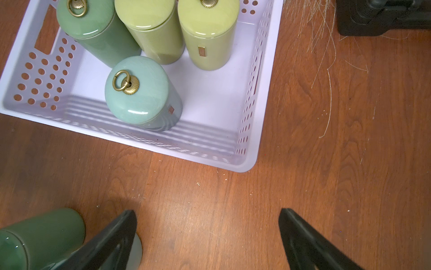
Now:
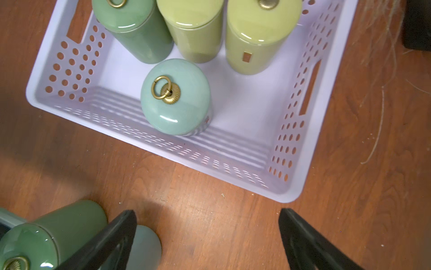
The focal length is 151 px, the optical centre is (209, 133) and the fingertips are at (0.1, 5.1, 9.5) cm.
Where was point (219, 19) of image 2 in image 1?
[176, 23]
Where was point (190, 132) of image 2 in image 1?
[157, 124]
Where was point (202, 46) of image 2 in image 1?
[163, 47]
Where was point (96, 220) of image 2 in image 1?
[73, 226]
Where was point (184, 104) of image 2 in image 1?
[144, 94]
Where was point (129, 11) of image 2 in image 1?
[91, 19]
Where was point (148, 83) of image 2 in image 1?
[109, 78]
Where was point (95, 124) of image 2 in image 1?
[68, 125]
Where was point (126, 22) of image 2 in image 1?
[89, 29]
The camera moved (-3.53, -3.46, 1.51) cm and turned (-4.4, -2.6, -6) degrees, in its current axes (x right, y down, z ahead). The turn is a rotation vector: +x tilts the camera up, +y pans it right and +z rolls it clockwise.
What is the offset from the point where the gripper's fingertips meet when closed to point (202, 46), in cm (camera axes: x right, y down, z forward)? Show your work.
Match in image 1: (163, 47)
Lens distortion: small
Without the rotation = (163, 47) rotated by (4.4, 2.6, 6) degrees = (178, 28)
Disparity in x = 178 − 202 = -24 px
Pixels from centre = 178 − 209 = -31 px
Depth = (focal length × move right − pixels from centre × move ahead) ÷ disparity = (151 × (-3.53) − (-31) × 1.51) ÷ (-24) = (-533.03 − (-46.81)) ÷ (-24) = -486.22 ÷ (-24) = 20.3 cm
Right of the camera ≈ -1.0 cm
Down from the camera ≈ -10.8 cm
Offset = (right, down, depth) − fingertips = (-1.0, -10.8, 20.3) − (0.1, 5.1, 9.5) = (-1.1, -15.9, 10.8) cm
If I closed now, would that point be between the fingertips? no
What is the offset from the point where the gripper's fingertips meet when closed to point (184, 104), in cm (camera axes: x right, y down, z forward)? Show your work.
Match in image 1: (144, 94)
Lens distortion: small
Without the rotation = (144, 94) rotated by (4.4, 2.6, 6) degrees = (156, 76)
Disparity in x = 156 − 184 = -28 px
Pixels from centre = 156 − 209 = -53 px
Depth = (focal length × move right − pixels from centre × move ahead) ÷ disparity = (151 × (-3.53) − (-53) × 1.51) ÷ (-28) = (-533.03 − (-80.03)) ÷ (-28) = -453 ÷ (-28) = 16.2 cm
Right of the camera ≈ -2.7 cm
Down from the camera ≈ -2.8 cm
Offset = (right, down, depth) − fingertips = (-2.7, -2.8, 16.2) − (0.1, 5.1, 9.5) = (-2.8, -7.9, 6.7) cm
If I closed now, would that point be between the fingertips? no
